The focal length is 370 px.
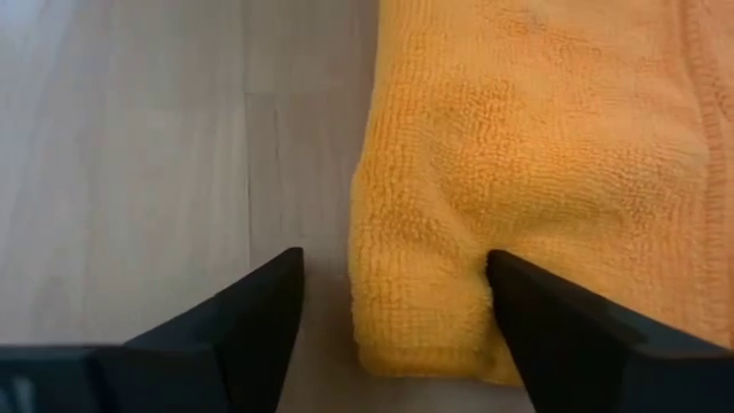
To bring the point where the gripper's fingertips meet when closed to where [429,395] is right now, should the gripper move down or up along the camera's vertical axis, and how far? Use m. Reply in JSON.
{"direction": "down", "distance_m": 0.032}

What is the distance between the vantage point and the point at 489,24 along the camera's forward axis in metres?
0.13

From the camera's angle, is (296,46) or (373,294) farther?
(296,46)

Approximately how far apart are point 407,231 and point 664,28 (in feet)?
0.44

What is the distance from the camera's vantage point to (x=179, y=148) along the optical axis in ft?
0.37

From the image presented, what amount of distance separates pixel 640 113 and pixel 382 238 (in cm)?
10.3

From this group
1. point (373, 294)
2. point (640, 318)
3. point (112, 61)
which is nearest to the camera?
point (640, 318)

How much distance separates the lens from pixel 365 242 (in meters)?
0.10

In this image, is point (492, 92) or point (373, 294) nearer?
point (373, 294)

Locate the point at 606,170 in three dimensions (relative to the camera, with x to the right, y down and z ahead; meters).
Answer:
(0.075, -0.012, 0.116)

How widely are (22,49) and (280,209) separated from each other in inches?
3.89

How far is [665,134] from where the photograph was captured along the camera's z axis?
0.12 m

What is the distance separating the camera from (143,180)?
109 mm

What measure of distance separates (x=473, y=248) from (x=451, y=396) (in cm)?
4.1

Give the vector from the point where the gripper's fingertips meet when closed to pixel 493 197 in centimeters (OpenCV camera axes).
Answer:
(2.8, -2.1, 0.2)

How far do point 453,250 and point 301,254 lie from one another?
0.143ft

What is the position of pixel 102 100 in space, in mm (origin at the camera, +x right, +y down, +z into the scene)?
(-82, -33, 114)

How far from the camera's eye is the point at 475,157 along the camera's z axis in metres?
0.11

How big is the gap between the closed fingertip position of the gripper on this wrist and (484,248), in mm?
26

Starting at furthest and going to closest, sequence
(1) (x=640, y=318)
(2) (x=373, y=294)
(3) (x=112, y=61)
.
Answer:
(3) (x=112, y=61), (2) (x=373, y=294), (1) (x=640, y=318)

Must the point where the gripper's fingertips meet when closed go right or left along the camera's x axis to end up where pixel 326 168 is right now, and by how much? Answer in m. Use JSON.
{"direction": "left", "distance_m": 0.023}

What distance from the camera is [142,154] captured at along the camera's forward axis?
11.1cm

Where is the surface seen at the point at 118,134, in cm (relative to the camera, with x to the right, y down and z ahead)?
(-7.5, -2.2, 11.2)

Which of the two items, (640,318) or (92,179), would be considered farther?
(92,179)

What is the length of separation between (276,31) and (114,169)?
0.07 metres

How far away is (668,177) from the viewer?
0.12 meters

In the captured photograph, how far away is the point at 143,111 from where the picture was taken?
0.11 m
